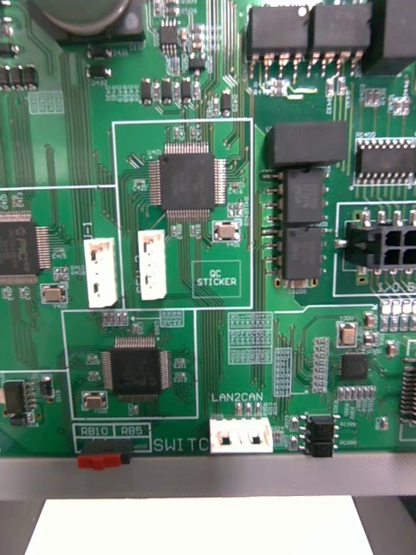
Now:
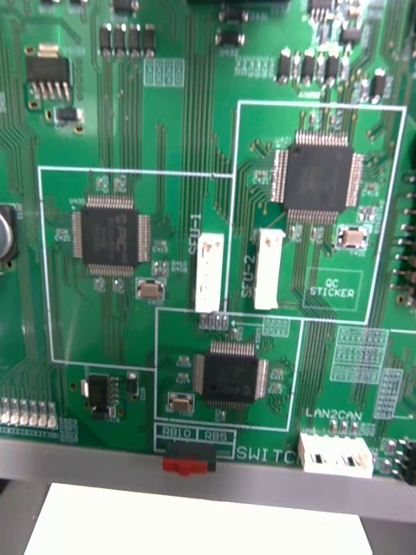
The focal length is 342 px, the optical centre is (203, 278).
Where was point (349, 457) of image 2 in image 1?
[255, 437]
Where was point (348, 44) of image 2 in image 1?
[197, 71]
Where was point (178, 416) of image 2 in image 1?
[94, 414]
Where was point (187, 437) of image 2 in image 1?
[105, 435]
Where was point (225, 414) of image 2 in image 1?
[138, 407]
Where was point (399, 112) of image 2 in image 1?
[248, 122]
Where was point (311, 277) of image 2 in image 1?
[196, 269]
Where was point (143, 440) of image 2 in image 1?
[64, 443]
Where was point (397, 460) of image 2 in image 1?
[301, 436]
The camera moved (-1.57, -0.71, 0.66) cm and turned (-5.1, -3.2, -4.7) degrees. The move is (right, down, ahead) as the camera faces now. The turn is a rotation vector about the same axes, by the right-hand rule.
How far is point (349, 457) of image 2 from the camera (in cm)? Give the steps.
Match in image 1: (255, 437)
Lens distortion: small
Corrected for the turn = (255, 437) rotated by (5.1, 3.2, 4.7) degrees = (261, 407)
Parallax in x = 261 - 349 = -88 px
Pixels from centre = 261 - 203 = 58 px
Depth = (focal length * move right - pixels from centre * move ahead) / parallax = (342 * (-1.57) - 58 * 0.66) / (-88) = (-536.94 - 38.28) / (-88) = -575.22 / (-88) = 6.5 cm
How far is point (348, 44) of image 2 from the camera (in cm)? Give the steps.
Match in image 1: (197, 71)
Lens distortion: small
Corrected for the turn = (197, 71) rotated by (5.1, 3.2, 4.7) degrees = (236, 27)
Parallax in x = 236 - 348 = -112 px
Pixels from centre = 236 - 203 = 33 px
Depth = (focal length * move right - pixels from centre * move ahead) / parallax = (342 * (-1.57) - 33 * 0.66) / (-112) = (-536.94 - 21.78) / (-112) = -558.72 / (-112) = 5.0 cm
